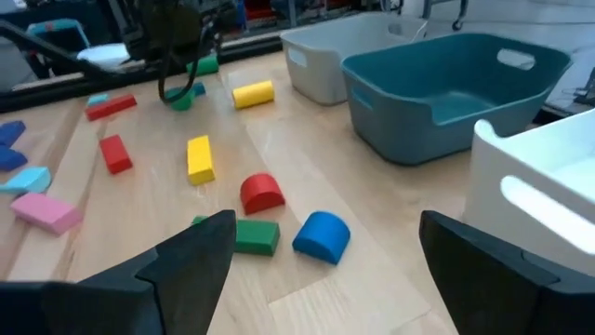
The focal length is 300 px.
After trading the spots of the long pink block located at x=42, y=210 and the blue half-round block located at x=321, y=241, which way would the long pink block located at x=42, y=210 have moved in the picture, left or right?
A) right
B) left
A)
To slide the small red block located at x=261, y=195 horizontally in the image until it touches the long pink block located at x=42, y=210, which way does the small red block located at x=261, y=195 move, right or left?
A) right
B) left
B)
